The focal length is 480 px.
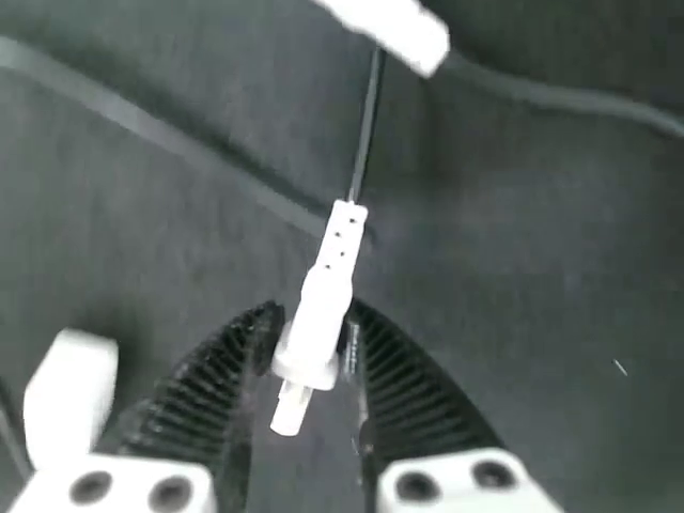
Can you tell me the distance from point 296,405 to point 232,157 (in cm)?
7.2

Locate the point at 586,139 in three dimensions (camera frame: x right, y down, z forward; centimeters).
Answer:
(7.0, -3.1, 13.6)

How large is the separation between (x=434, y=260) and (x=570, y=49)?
0.070 metres

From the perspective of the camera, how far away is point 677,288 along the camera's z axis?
162 millimetres

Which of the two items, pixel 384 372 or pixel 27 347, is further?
pixel 27 347

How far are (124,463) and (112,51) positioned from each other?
102 millimetres

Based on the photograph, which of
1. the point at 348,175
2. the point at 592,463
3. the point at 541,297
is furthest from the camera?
the point at 592,463

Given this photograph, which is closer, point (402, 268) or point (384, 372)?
point (384, 372)

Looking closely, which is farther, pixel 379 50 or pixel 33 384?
pixel 33 384

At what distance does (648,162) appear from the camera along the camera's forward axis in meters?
0.139

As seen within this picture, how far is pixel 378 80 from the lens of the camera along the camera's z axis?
0.129 metres

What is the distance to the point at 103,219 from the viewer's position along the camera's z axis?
154 millimetres

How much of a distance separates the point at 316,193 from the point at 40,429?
0.124 metres

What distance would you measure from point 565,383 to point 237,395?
0.144 meters

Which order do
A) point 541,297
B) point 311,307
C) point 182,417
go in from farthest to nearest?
point 541,297 > point 311,307 > point 182,417

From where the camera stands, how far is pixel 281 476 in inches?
8.84

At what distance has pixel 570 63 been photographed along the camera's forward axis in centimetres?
12.5

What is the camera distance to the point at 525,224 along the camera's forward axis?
0.151 m

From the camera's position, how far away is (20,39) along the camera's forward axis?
12.5 centimetres

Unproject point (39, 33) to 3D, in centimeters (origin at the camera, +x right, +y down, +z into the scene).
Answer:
(-7.6, -5.5, 12.4)

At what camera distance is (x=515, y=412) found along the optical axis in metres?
0.197

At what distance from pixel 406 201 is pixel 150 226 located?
0.266ft

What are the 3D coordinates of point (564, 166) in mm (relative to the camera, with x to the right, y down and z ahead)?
(66, -24, 140)
